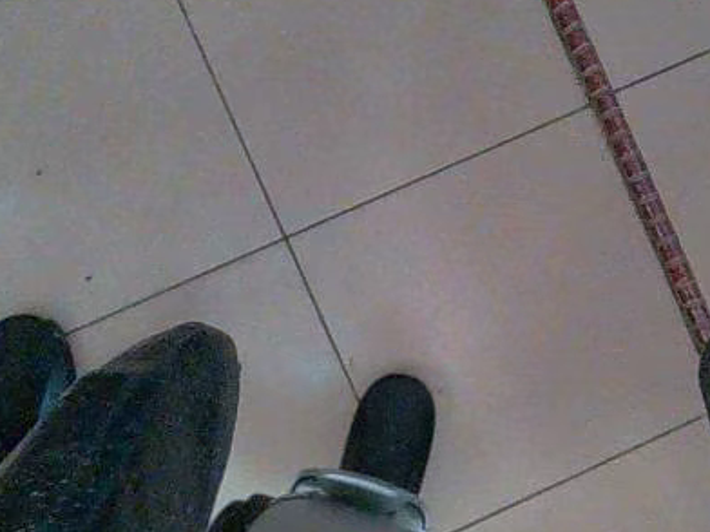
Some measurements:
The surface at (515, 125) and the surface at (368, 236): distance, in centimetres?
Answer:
16.1 centimetres
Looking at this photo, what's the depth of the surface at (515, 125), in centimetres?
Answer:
63.8 centimetres
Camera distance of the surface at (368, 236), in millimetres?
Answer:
643 millimetres
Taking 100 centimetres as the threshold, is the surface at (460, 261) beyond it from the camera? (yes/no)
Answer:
no
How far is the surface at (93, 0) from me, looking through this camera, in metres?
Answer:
0.667 metres
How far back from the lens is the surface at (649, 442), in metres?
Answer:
0.623 metres
